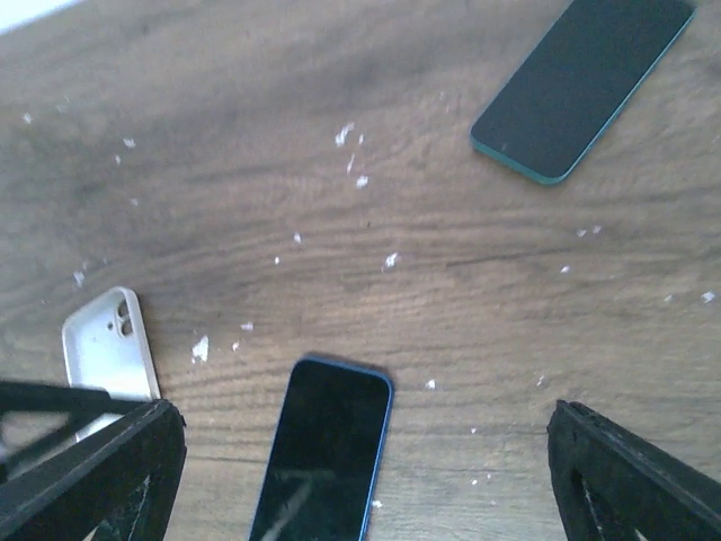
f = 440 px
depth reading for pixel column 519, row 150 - 0.279 m
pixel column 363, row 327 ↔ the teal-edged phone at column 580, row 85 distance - 0.209 m
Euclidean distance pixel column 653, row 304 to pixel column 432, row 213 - 0.139 m
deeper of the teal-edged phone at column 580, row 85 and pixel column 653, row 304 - the teal-edged phone at column 580, row 85
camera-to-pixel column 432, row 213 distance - 0.299 m
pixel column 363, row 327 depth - 0.294 m
